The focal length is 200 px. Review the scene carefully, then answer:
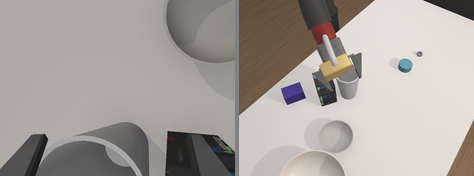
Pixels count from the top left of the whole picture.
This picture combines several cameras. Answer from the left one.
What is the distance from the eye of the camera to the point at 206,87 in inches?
7.90

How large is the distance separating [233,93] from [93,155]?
15.7 cm

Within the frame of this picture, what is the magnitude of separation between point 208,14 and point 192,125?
118mm

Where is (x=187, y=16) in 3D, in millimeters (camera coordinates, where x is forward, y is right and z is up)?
(202, 74, 75)

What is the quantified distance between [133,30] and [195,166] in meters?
0.165

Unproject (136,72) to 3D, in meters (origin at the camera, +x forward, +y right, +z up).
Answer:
(0.220, 0.021, 0.017)

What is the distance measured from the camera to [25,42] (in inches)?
10.05

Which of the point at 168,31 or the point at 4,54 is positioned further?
the point at 4,54

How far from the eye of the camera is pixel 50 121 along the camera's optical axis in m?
0.246

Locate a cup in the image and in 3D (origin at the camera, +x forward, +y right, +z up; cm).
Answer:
(99, 154), at (20.9, -1.9, -7.1)

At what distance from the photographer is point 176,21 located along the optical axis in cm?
19.9

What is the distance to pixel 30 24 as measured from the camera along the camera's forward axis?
0.832ft

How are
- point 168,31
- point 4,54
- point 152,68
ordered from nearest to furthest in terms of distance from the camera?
point 168,31, point 152,68, point 4,54

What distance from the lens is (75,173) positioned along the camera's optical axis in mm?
167

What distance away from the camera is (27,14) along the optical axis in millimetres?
254

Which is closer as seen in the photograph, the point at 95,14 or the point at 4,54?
the point at 95,14

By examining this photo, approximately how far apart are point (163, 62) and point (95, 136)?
12.9 centimetres

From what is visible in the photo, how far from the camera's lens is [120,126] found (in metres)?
0.173
